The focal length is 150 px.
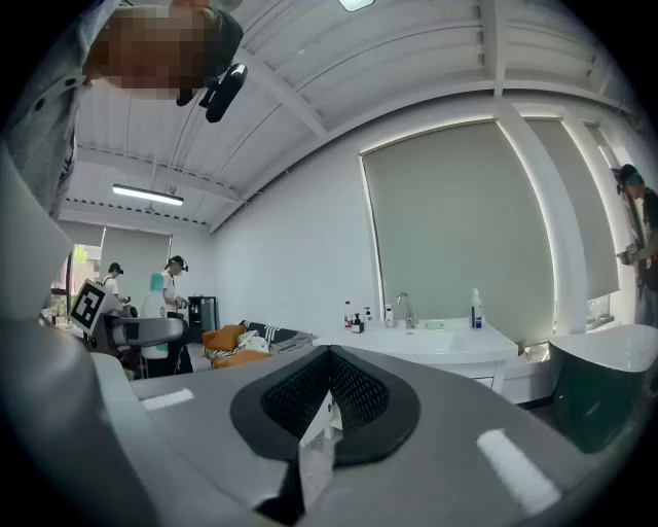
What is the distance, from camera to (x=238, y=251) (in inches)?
102.03

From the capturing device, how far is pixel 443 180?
108.6 centimetres

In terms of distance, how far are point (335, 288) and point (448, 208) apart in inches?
47.99

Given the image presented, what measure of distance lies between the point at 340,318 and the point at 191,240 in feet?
13.45

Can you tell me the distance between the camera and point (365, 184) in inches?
56.86

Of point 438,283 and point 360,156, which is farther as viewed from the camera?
point 360,156

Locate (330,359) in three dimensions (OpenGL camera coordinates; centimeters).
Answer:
(0.1, -6.6, -9.9)

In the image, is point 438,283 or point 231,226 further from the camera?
point 231,226

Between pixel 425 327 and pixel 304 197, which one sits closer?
pixel 425 327

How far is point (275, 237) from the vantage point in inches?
78.53

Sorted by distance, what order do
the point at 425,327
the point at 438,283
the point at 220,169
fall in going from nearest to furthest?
the point at 425,327, the point at 438,283, the point at 220,169

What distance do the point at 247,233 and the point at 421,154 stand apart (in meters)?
2.67

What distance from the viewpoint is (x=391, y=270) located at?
4.339 feet

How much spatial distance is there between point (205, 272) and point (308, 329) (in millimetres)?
3374

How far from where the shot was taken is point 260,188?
2.36m

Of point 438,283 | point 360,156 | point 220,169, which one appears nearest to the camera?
point 438,283

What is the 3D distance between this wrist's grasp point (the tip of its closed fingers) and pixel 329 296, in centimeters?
136.3

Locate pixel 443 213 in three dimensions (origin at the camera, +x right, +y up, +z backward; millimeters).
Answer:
(959, 433, -1093)

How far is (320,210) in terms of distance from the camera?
1.60 meters

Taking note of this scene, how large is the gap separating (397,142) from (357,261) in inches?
54.04

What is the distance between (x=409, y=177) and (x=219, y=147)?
91.37 inches

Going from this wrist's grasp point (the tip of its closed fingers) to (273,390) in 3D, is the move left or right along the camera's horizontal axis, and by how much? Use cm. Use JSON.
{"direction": "left", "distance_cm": 1.9}

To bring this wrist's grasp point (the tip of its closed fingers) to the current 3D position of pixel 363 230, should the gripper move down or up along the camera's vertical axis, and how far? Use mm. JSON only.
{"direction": "up", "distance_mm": 361}

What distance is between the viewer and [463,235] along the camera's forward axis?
1.00 meters

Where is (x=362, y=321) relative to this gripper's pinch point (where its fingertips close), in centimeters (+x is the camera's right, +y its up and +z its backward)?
(25.6, -36.9, -100.2)

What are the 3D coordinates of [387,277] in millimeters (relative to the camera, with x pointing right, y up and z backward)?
(520, -109, -1338)

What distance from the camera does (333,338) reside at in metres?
1.02
